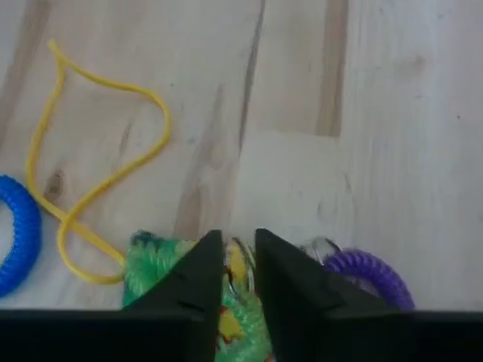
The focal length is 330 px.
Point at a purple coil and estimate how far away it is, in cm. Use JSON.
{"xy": [353, 262], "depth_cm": 12.1}
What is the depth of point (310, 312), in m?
0.062
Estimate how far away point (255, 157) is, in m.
0.148
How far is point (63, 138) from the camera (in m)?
0.160
